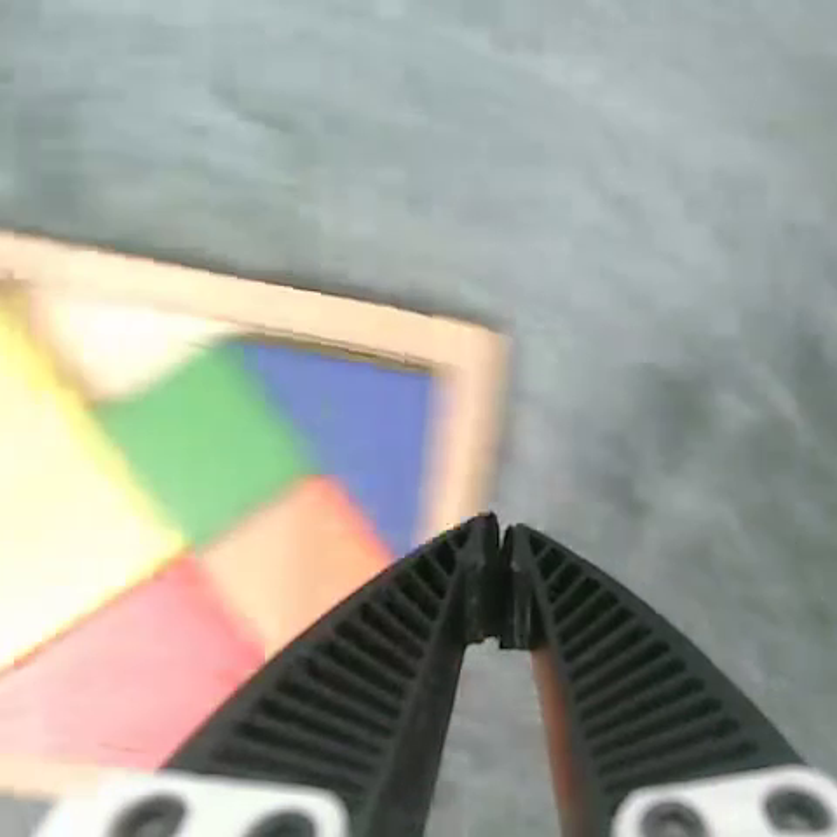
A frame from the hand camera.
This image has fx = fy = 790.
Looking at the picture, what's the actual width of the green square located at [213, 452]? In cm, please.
3.4
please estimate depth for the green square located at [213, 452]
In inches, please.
7.1
